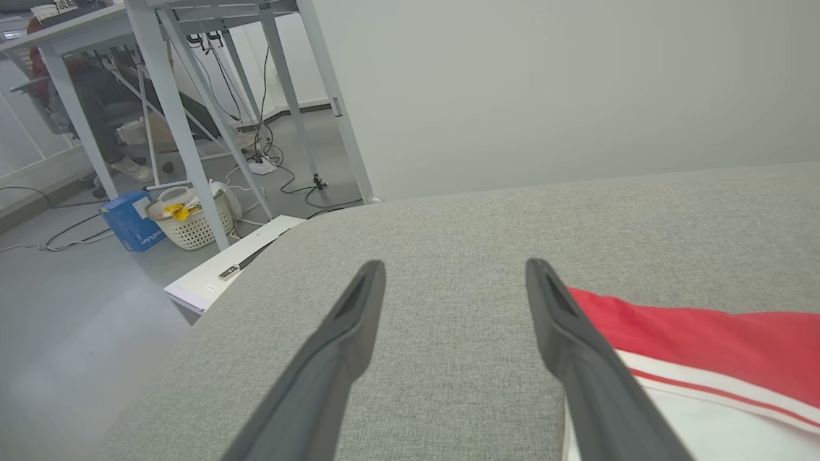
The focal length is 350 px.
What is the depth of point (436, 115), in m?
0.588
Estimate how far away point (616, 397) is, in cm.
6.6
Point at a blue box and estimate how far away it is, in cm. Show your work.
Location: (138, 232)
Endpoints: (120, 195), (147, 248)
Apparent size = sqrt((147 - 120)^2 + (248 - 195)^2) = 59 px
True size: about 21.3 cm
Distance from the camera = focal length * true size / apparent size = 350 * 21.3 / 59 = 126.4 cm
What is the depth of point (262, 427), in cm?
6.1
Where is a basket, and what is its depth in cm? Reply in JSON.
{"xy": [189, 232], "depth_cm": 120.9}
